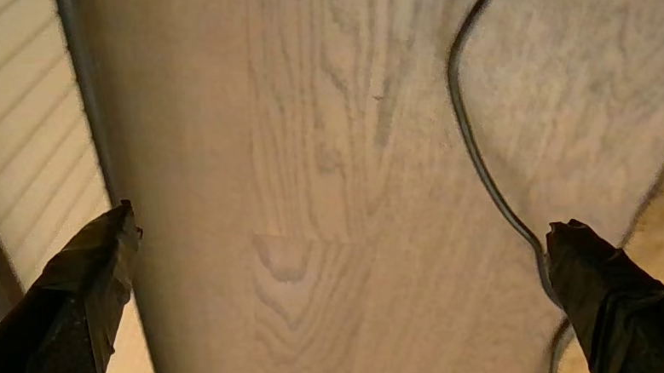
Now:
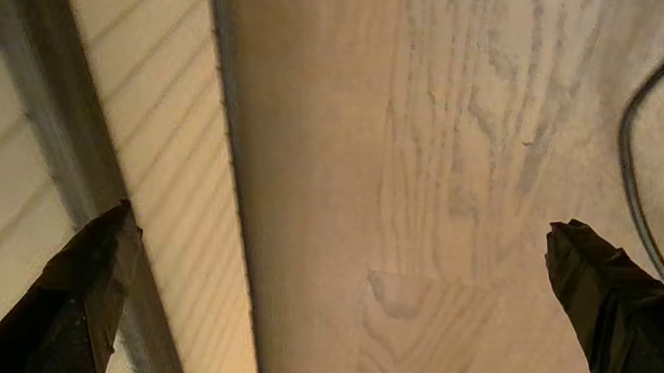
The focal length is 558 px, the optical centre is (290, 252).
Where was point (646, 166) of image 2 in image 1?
[483, 115]
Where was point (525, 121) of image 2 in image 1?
[372, 75]
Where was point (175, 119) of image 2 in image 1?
[3, 50]
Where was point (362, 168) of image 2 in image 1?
[232, 129]
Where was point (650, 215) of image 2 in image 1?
[494, 162]
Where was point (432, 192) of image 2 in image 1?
[299, 150]
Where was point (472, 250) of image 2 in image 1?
[344, 207]
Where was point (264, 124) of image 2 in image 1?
[134, 89]
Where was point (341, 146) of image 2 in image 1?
[209, 107]
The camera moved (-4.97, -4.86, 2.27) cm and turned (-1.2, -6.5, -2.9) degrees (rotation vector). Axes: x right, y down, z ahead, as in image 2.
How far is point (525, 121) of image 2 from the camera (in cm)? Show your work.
Match in image 1: (372, 75)
Lens distortion: small
With the camera's turn undone = (372, 75) rotated by (1.2, 6.5, 2.9) degrees = (448, 64)
Parallax in x = 448 - 525 = -77 px
Pixels from centre = 448 - 290 = 158 px
Depth = (focal length · move right - pixels from centre · move ahead) / parallax = (558 · (-4.97) - 158 · 2.27) / (-77) = (-2773.26 - 358.66) / (-77) = -3131.92 / (-77) = 40.7 cm
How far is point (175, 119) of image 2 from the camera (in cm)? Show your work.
Match in image 1: (3, 50)
Lens distortion: small
With the camera's turn undone = (3, 50) rotated by (1.2, 6.5, 2.9) degrees = (87, 35)
Parallax in x = 87 - 175 = -88 px
Pixels from centre = 87 - 290 = -203 px
Depth = (focal length · move right - pixels from centre · move ahead) / parallax = (558 · (-4.97) - (-203) · 2.27) / (-88) = (-2773.26 - (-460.81)) / (-88) = -2312.45 / (-88) = 26.3 cm
